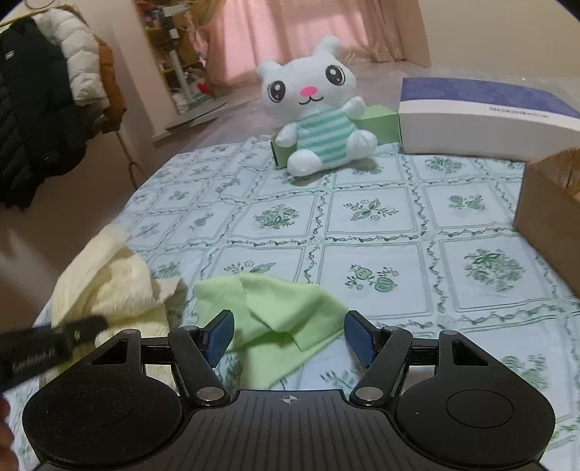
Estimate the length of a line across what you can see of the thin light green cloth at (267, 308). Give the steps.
Actual size: about 6.8 cm
Opposite edges: (244, 273), (303, 362)
Size in the image = sqrt((303 - 244)^2 + (362 - 273)^2) = 107 px
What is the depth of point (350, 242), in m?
0.228
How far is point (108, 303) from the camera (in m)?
0.165
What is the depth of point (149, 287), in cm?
17.7
